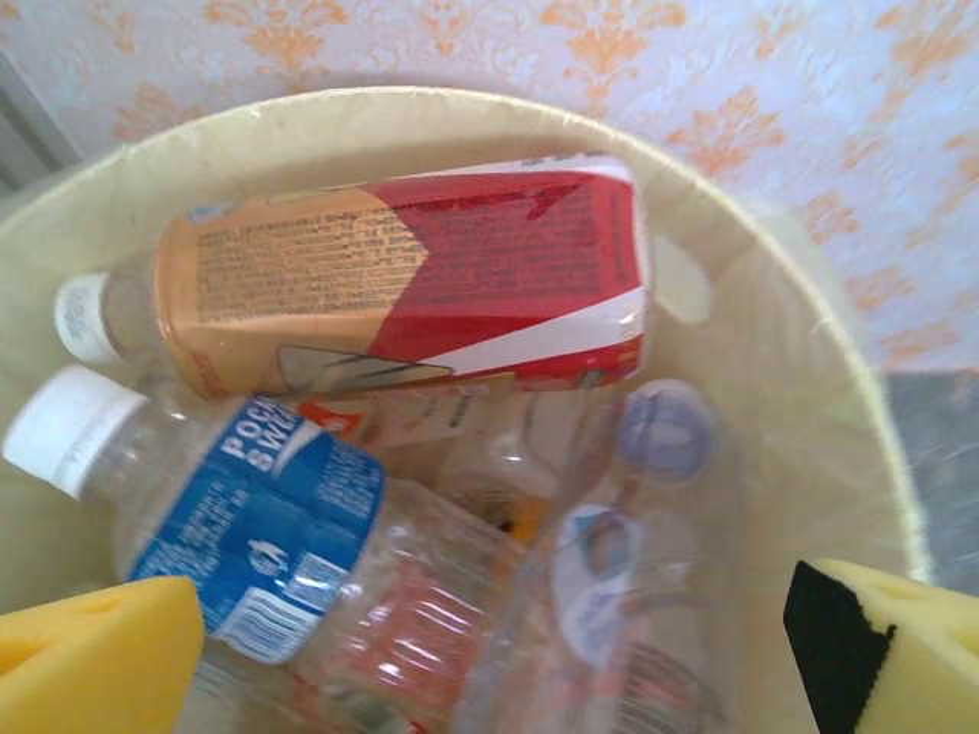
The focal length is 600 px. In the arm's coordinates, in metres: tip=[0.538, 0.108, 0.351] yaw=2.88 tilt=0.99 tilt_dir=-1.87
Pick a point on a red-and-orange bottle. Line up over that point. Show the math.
Red-and-orange bottle: at (407, 298)
Going straight down, the gripper lands at: (478, 653)
Gap right in the image ~ -0.021 m
Gap up in the image ~ 0.082 m
Image right, in the arm's axes = (cos(yaw), sin(yaw)) = (cos(2.88), sin(2.88)) = (-0.966, 0.259)
Image up, in the arm's axes = (-sin(yaw), cos(yaw)) = (-0.259, -0.966)
Move = gap right * image right + gap up * image up = -0.021 * (-0.966, 0.259) + 0.082 * (-0.259, -0.966) = (-0.001, -0.085) m
Target = tip + move = (0.538, 0.108) + (-0.001, -0.085) = (0.537, 0.023) m
Length of the move = sqrt((-0.001)**2 + (-0.085)**2) = 0.085 m
Already lined up (within 0.02 m)? 0.085 >= 0.02, so no
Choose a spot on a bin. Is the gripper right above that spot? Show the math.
Bin: at (811, 350)
Going straight down, the gripper lands at: (478, 653)
Gap right in the image ~ 0.087 m
Gap up in the image ~ 0.068 m
Image right, in the arm's axes = (cos(yaw), sin(yaw)) = (cos(2.88), sin(2.88)) = (-0.966, 0.259)
Image up, in the arm's axes = (-sin(yaw), cos(yaw)) = (-0.259, -0.966)
Move = gap right * image right + gap up * image up = 0.087 * (-0.966, 0.259) + 0.068 * (-0.259, -0.966) = (-0.102, -0.043) m
Target = tip + move = (0.538, 0.108) + (-0.102, -0.043) = (0.436, 0.065) m
Length of the move = sqrt((-0.102)**2 + (-0.043)**2) = 0.111 m
Lined up (within 0.02 m)? 0.111 >= 0.02, so no
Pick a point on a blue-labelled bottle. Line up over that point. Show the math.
Blue-labelled bottle: at (259, 534)
Going straight down, the gripper lands at: (478, 653)
Gap right in the image ~ -0.054 m
Gap up in the image ~ 0.022 m
Image right, in the arm's axes = (cos(yaw), sin(yaw)) = (cos(2.88), sin(2.88)) = (-0.966, 0.259)
Image up, in the arm's axes = (-sin(yaw), cos(yaw)) = (-0.259, -0.966)
Move = gap right * image right + gap up * image up = -0.054 * (-0.966, 0.259) + 0.022 * (-0.259, -0.966) = (0.046, -0.035) m
Target = tip + move = (0.538, 0.108) + (0.046, -0.035) = (0.584, 0.073) m
Length of the move = sqrt(0.046**2 + (-0.035)**2) = 0.058 m
Already lined up (within 0.02 m)? 0.058 >= 0.02, so no
